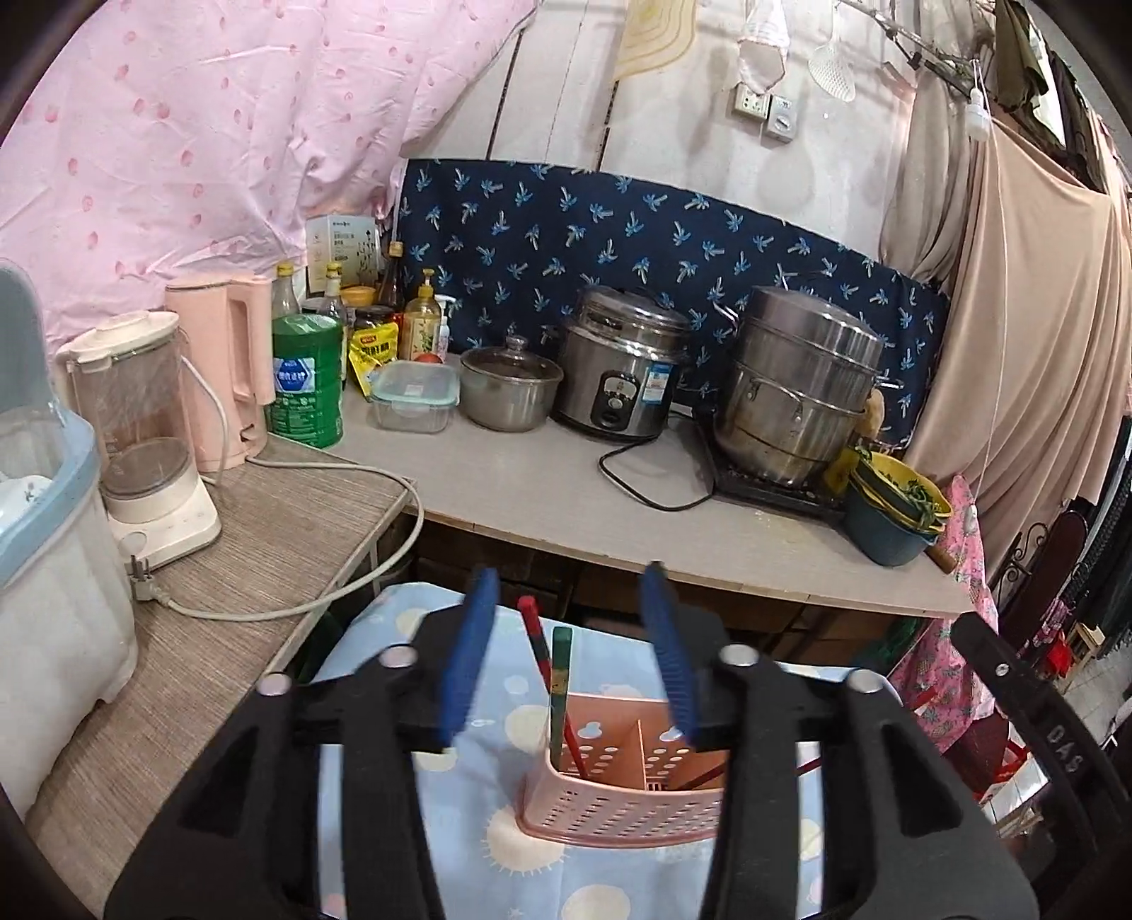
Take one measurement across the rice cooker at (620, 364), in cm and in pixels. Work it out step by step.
Physical span ≈ 22.5 cm
Edge pixels: (561, 348), (678, 381)
Span in the image = sqrt((678 - 561)^2 + (381 - 348)^2) = 122 px
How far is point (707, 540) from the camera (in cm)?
60.0
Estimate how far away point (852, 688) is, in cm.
6.2
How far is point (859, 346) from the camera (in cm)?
57.4
